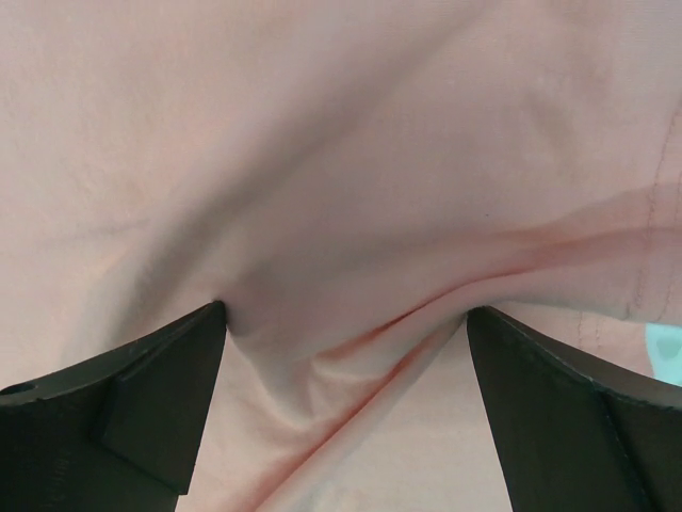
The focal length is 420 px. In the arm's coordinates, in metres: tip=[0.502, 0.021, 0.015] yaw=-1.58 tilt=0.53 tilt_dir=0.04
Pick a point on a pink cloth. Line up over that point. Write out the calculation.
Pink cloth: pixel (358, 173)
Spot straight below the gripper: (345, 312)
Gap right in the image ≈ 0.005 m
Gap up in the image ≈ 0.049 m
Image right, in the arm's axes = (cos(yaw), sin(yaw)) = (cos(-1.58), sin(-1.58)) = (-0.009, -1.000)
Image up, in the arm's axes = (-sin(yaw), cos(yaw)) = (1.000, -0.009)
Move = gap right * image right + gap up * image up = 0.005 * (-0.009, -1.000) + 0.049 * (1.000, -0.009) = (0.049, -0.005) m
Target = tip + move = (0.502, 0.021) + (0.049, -0.005) = (0.551, 0.016) m
Length of the move = sqrt(0.049^2 + (-0.005)^2) = 0.049 m
Lined up already (within 0.02 m)? 0.049 >= 0.02, so no
